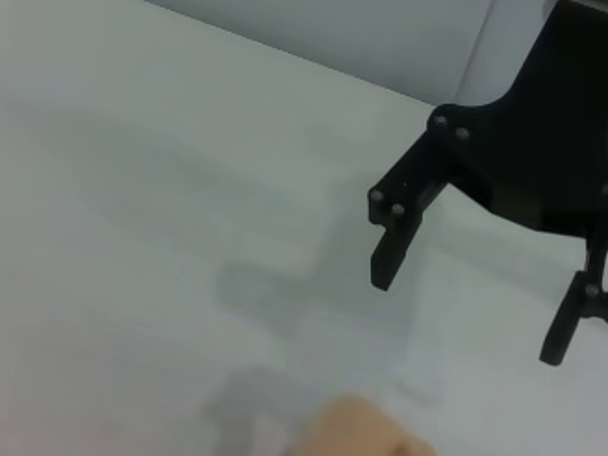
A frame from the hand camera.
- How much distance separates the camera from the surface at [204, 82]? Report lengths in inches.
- 32.6 in.
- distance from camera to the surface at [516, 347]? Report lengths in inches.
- 25.0 in.
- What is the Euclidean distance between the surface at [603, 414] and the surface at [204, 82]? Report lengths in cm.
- 37.9 cm.
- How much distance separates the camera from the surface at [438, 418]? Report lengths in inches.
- 22.0 in.
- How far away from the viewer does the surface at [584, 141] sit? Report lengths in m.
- 0.439 m.
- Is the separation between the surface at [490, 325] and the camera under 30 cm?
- No.
